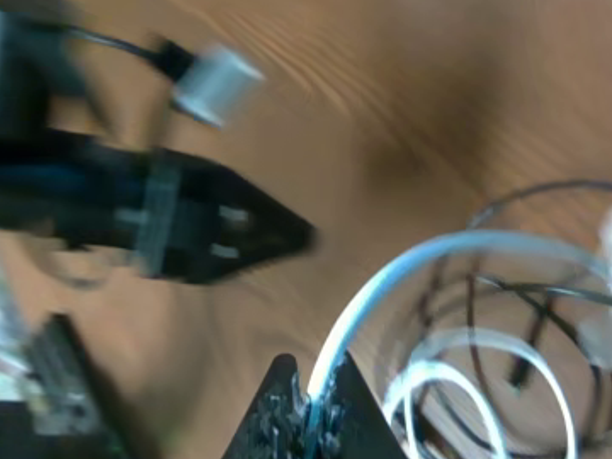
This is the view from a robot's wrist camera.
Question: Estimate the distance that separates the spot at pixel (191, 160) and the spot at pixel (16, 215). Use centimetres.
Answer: 9 cm.

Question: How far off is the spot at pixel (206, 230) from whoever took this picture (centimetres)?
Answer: 29 cm.

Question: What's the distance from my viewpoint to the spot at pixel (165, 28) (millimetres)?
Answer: 742 mm.

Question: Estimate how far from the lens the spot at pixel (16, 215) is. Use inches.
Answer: 11 in.

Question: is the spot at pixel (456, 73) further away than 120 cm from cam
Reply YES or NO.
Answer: NO.

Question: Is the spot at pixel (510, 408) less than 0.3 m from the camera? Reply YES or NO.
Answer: NO.

